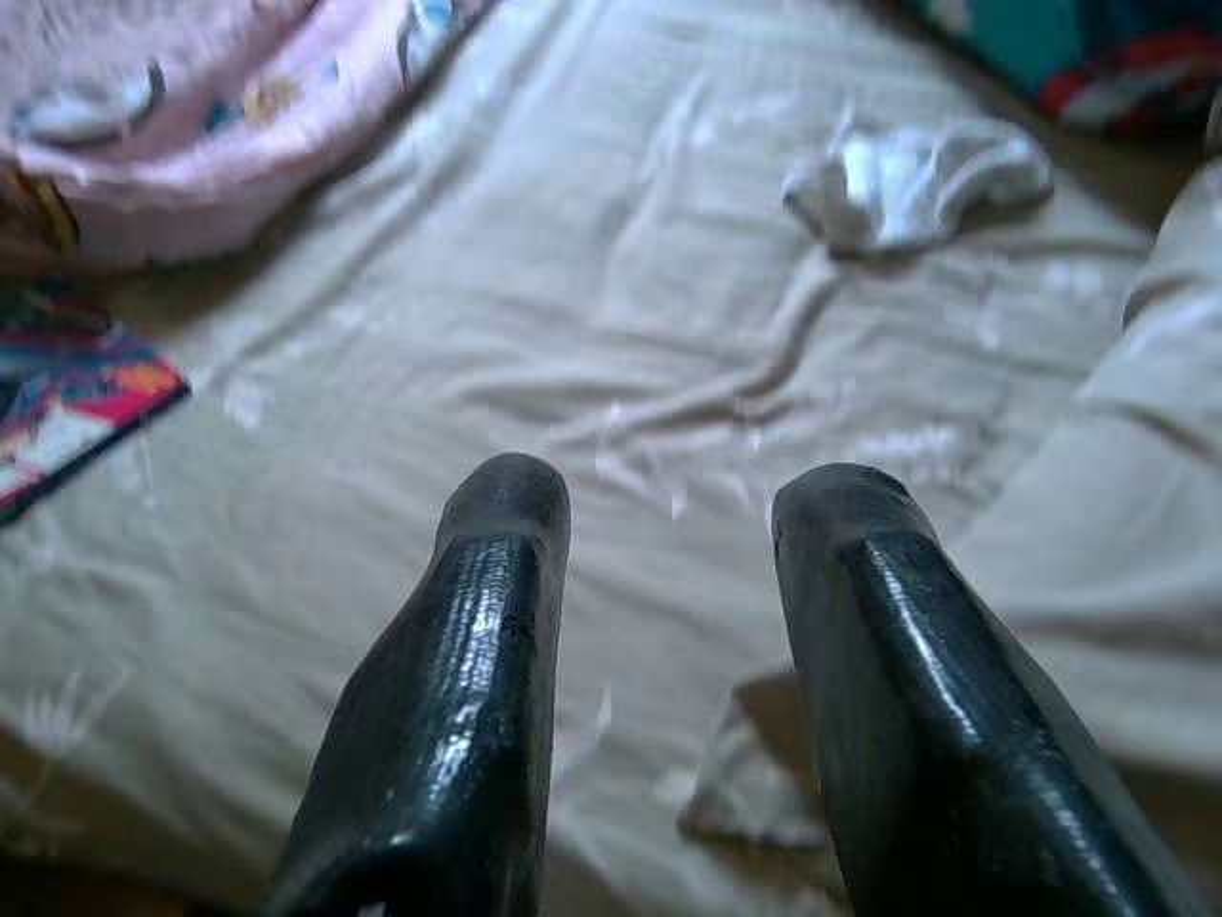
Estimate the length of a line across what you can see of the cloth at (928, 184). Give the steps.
Real size ≈ 22.0 cm
Edges: (783, 184), (1051, 184)
Size in the image = 1051 - 783 = 268 px
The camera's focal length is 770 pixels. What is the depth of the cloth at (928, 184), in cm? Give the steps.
Distance = focal length × real size / size in the image = 770 × 22.0 / 268 = 63.2 cm
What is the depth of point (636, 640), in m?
0.401
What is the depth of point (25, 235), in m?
0.518
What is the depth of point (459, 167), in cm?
65.7
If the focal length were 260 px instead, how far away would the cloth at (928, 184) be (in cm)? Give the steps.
Distance = focal length × real size / size in the image = 260 × 22.0 / 268 = 21.3 cm
